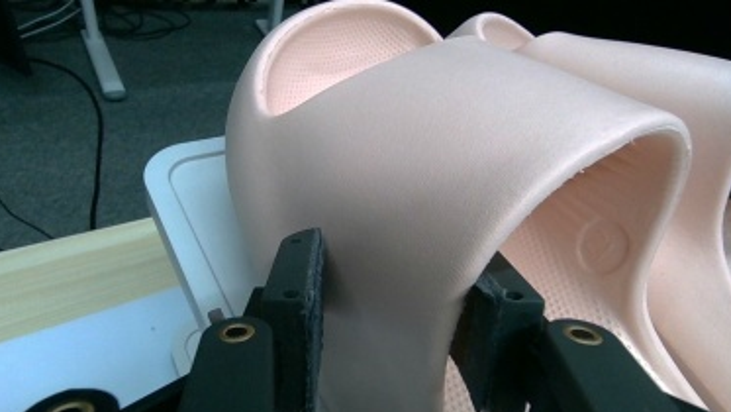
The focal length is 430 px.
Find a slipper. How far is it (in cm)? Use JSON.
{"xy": [436, 179], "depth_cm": 8.9}
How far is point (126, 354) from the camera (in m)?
0.292
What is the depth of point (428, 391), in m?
0.088
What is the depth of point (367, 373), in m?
0.101
